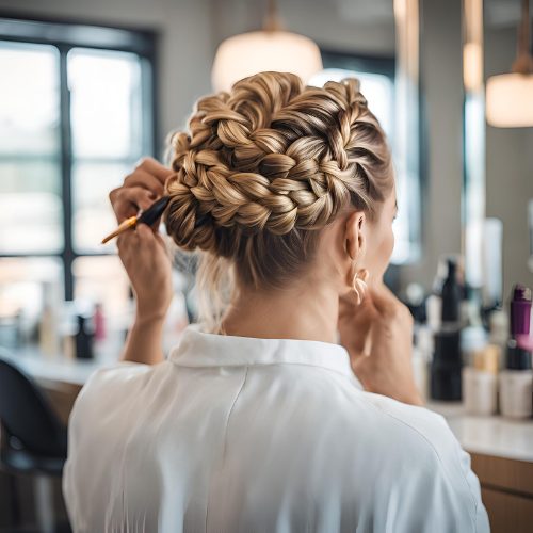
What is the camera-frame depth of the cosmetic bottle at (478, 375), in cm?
108.2
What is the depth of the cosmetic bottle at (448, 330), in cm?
114.8
